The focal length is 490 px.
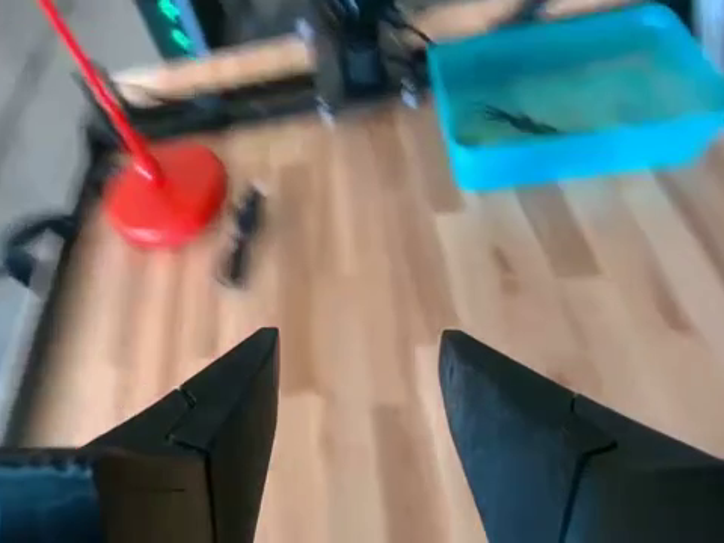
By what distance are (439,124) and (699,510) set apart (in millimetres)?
601

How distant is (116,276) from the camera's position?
529 millimetres

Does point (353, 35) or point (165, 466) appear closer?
point (165, 466)

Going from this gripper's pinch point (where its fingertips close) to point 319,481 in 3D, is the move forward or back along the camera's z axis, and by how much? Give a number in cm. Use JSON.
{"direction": "forward", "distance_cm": 27.5}

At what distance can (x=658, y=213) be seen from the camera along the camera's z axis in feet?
1.63

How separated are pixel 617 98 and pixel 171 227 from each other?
0.53m

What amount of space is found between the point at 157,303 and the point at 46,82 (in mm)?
2840

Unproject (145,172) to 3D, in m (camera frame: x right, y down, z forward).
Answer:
(-0.254, -0.116, 0.551)

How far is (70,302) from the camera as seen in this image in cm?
51.5

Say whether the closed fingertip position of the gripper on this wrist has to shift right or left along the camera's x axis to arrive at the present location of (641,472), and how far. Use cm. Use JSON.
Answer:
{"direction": "right", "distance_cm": 2.8}

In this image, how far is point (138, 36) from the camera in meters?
2.71

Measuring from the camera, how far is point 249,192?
1.800ft

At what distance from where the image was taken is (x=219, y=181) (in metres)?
0.57

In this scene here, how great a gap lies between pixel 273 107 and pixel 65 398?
43.0 cm

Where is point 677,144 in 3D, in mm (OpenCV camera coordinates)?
(302, -123, 495)

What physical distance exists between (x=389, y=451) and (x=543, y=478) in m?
0.34

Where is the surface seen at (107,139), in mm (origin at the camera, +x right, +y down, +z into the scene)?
(-349, -181, 641)

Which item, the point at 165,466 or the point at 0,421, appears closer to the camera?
the point at 165,466

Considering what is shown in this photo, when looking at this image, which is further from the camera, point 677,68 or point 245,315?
point 677,68

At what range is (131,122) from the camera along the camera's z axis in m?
0.67

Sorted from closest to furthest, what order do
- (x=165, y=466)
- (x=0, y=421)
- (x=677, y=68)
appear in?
(x=165, y=466) → (x=0, y=421) → (x=677, y=68)

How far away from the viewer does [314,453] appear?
0.40 metres

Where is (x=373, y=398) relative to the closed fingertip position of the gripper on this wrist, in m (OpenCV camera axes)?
(0.008, 0.089, 0.309)

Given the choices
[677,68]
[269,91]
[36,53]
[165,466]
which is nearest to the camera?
[165,466]

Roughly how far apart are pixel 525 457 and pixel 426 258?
0.43m

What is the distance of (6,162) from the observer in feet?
7.28

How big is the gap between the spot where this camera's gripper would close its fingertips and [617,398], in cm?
35.9
